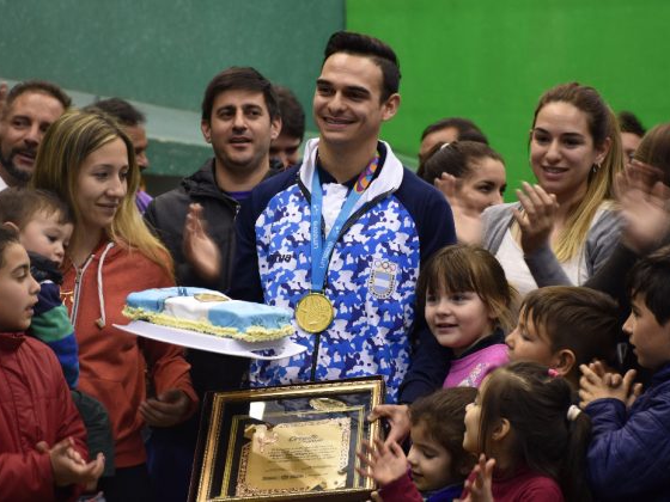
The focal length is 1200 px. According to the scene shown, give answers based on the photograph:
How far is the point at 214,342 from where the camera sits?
3662mm

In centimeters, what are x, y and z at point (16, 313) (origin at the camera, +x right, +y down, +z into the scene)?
(-97, 19, 364)

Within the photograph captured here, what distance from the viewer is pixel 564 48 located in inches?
392

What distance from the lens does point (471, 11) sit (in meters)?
10.4

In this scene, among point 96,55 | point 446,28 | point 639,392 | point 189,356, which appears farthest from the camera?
point 446,28

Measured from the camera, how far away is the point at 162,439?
15.0ft

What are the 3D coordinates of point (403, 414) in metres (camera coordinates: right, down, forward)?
(0.21, 0.49, 3.58)

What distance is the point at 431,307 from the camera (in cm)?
390

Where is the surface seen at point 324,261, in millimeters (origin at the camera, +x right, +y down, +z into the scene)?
(-33, 33, 3885)

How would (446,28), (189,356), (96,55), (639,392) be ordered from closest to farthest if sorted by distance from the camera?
(639,392)
(189,356)
(96,55)
(446,28)

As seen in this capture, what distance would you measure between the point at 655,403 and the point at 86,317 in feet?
6.57

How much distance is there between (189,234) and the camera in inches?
172

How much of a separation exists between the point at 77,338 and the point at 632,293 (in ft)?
6.26

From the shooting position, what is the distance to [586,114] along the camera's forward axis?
4.50 meters

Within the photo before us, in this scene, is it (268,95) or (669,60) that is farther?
(669,60)

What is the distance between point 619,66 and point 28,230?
672 cm

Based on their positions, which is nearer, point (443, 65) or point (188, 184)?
point (188, 184)

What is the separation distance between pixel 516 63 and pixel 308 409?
707 cm

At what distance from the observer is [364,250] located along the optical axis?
12.7ft

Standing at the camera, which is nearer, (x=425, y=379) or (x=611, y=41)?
(x=425, y=379)

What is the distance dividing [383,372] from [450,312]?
292mm

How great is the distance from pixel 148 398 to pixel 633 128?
13.2ft

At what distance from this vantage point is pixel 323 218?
398 centimetres
